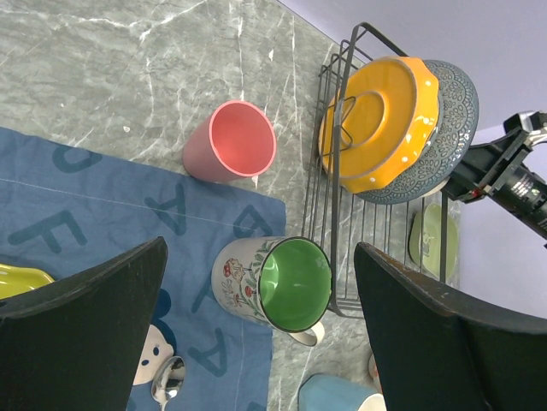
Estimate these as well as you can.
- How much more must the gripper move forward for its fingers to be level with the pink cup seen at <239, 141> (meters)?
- 0.228 meters along the approach axis.
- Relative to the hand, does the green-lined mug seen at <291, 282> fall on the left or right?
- Going by the photo, right.
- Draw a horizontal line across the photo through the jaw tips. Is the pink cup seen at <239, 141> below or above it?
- In the photo, the pink cup seen at <239, 141> is above the jaw tips.
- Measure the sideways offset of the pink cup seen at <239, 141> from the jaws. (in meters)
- For the pink cup seen at <239, 141>: 0.036 meters to the left.
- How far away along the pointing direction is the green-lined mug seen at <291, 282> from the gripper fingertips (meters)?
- Roughly 0.117 meters.
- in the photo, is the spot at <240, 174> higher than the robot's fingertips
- Yes.
